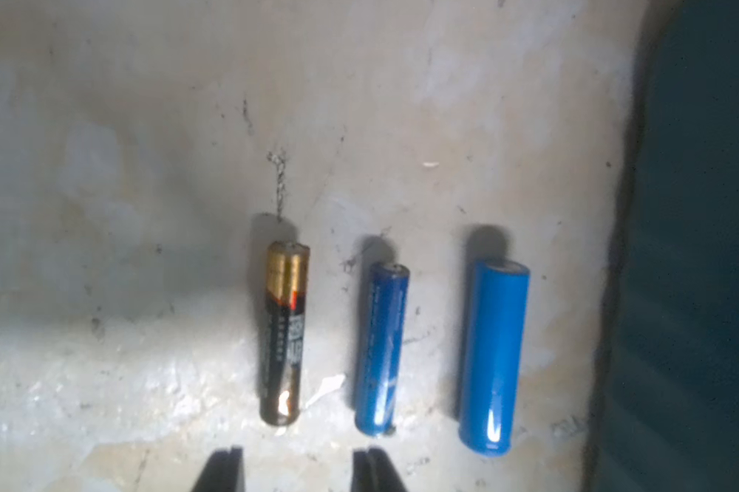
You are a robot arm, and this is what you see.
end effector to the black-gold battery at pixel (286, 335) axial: 3 centimeters
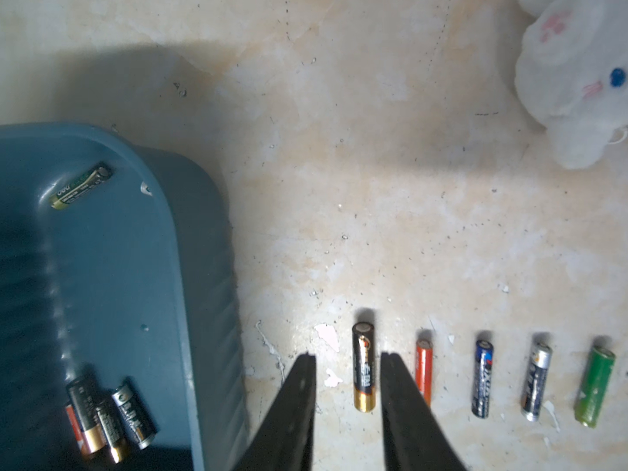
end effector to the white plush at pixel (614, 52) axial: 7 centimeters
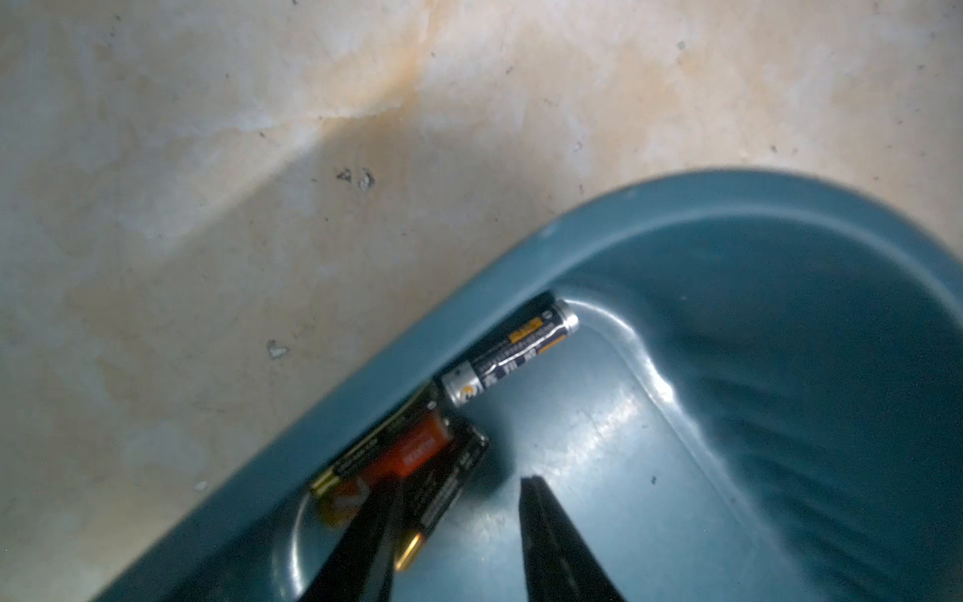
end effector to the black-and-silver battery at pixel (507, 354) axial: 2 centimeters
